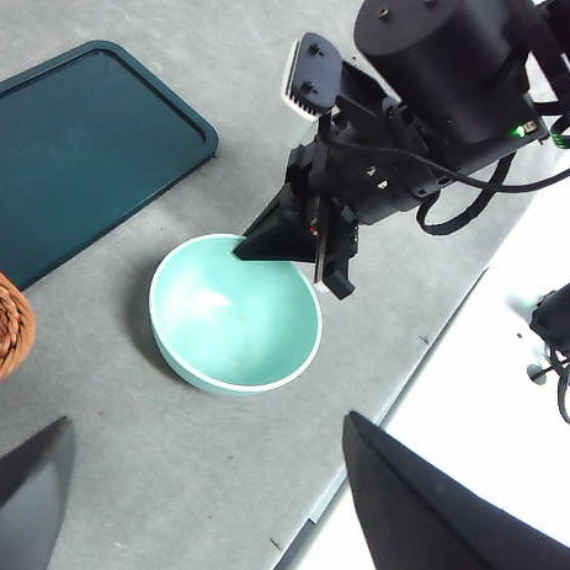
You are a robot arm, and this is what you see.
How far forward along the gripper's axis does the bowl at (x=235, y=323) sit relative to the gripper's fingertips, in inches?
~11.5 in
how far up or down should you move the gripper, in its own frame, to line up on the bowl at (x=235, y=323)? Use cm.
Down: 9.9 cm
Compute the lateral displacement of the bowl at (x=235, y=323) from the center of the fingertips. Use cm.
Right: 1.8 cm
